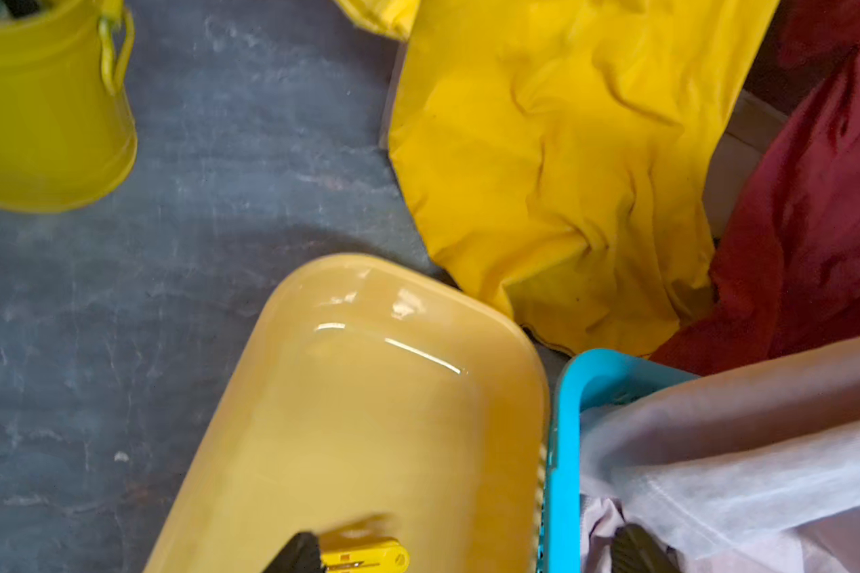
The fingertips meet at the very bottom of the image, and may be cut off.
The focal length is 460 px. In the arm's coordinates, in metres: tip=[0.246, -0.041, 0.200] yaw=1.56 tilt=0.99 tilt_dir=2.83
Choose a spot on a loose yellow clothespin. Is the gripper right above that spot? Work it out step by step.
Loose yellow clothespin: at (369, 561)
Spot straight below the gripper: (326, 539)
Error right in the image: about 0.020 m
Error up in the image: about -0.010 m
Image right, in the arm's axes = (cos(yaw), sin(yaw)) = (cos(1.56), sin(1.56)) = (0.011, 1.000)
Image up, in the arm's axes = (-sin(yaw), cos(yaw)) = (-1.000, 0.011)
Move = error right * image right + error up * image up = 0.020 * (0.011, 1.000) + (-0.010) * (-1.000, 0.011) = (0.010, 0.020) m
New position = tip + move = (0.246, -0.041) + (0.010, 0.020) = (0.256, -0.021) m
Length of the move = sqrt(0.010^2 + 0.020^2) = 0.022 m
Lined up (within 0.02 m)? 0.022 >= 0.02, so no
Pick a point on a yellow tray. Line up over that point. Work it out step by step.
Yellow tray: at (384, 424)
Spot straight below the gripper: (326, 539)
Error right in the image: about 0.026 m
Error up in the image: about 0.059 m
Image right, in the arm's axes = (cos(yaw), sin(yaw)) = (cos(1.56), sin(1.56)) = (0.011, 1.000)
Image up, in the arm's axes = (-sin(yaw), cos(yaw)) = (-1.000, 0.011)
Move = error right * image right + error up * image up = 0.026 * (0.011, 1.000) + 0.059 * (-1.000, 0.011) = (-0.059, 0.027) m
New position = tip + move = (0.246, -0.041) + (-0.059, 0.027) = (0.187, -0.014) m
Length of the move = sqrt((-0.059)^2 + 0.027^2) = 0.065 m
Lined up before the move (within 0.02 m)? 0.065 >= 0.02, so no
